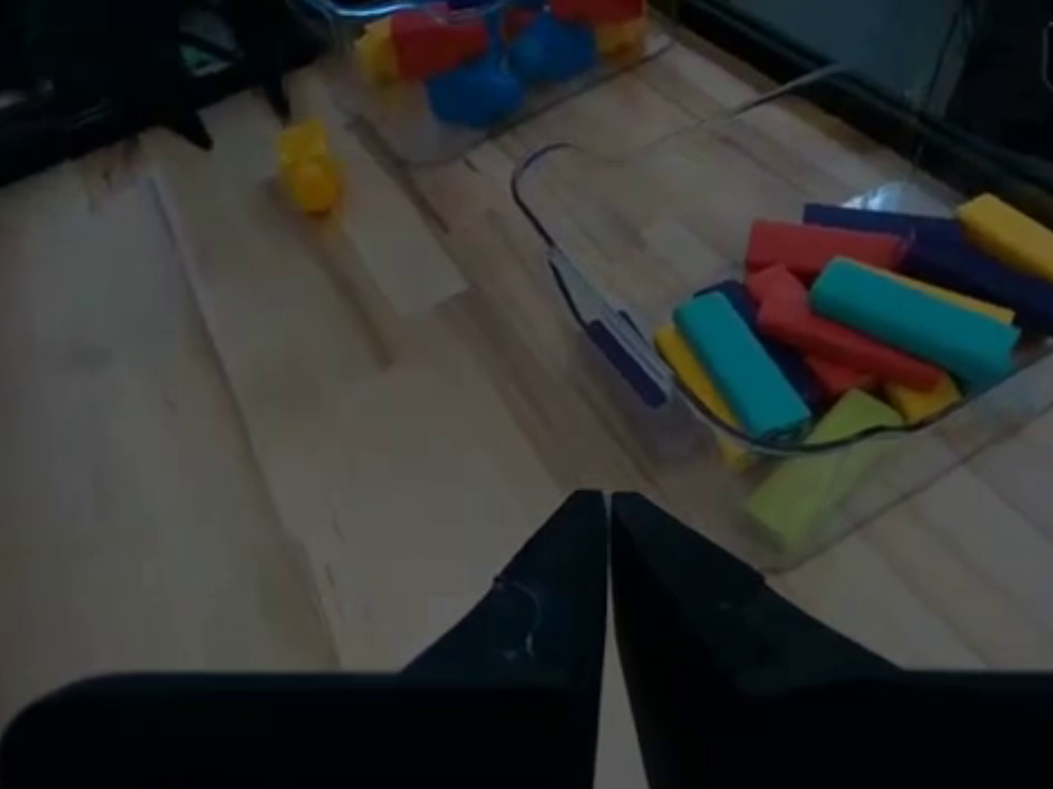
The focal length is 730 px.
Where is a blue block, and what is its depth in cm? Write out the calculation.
Pixel: (750, 382)
Edge pixels: (717, 384), (763, 349)
Span in pixels = √((763 - 717)² + (384 - 349)²) = 58 px
Real span ≈ 2.5 cm
Distance from the camera = focal length × real span / span in pixels = 730 × 2.5 / 58 = 31.5 cm
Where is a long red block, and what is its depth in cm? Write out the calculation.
Pixel: (790, 324)
Edge pixels: (747, 283), (906, 387)
Span in pixels = √((906 - 747)² + (387 - 283)²) = 190 px
Real span ≈ 8.4 cm
Distance from the camera = focal length × real span / span in pixels = 730 × 8.4 / 190 = 32.3 cm
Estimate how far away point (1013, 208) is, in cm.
36.5
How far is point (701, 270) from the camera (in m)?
0.380
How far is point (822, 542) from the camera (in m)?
0.281
